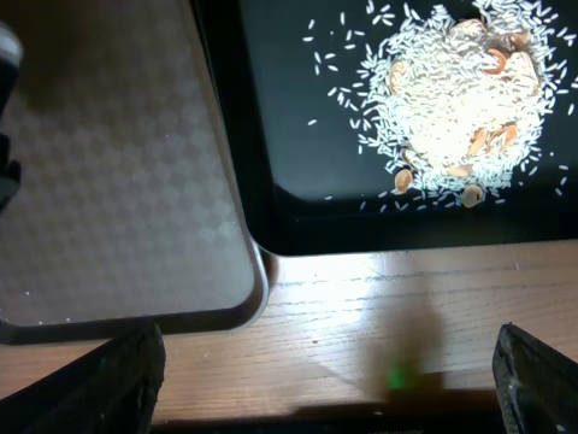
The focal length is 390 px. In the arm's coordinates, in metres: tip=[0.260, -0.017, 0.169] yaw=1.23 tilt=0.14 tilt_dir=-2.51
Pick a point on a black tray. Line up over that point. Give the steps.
Black tray: pixel (299, 164)
Spot straight below the gripper: (356, 175)
Offset right in the picture: about -0.039 m
Offset up in the picture: about 0.006 m
Picture right, in the arm's axes = (cos(yaw), sin(yaw)) = (cos(1.23), sin(1.23)) = (0.334, 0.942)
Picture up, in the arm's axes = (-sin(yaw), cos(yaw)) = (-0.942, 0.334)
Move = offset right * picture right + offset up * picture up = -0.039 * (0.334, 0.942) + 0.006 * (-0.942, 0.334) = (-0.019, -0.035) m
New position = tip + move = (0.260, -0.017) + (-0.019, -0.035) = (0.241, -0.052) m
Length of the move = sqrt((-0.019)^2 + (-0.035)^2) = 0.040 m
Already lined up (within 0.02 m)? 0.040 >= 0.02, so no
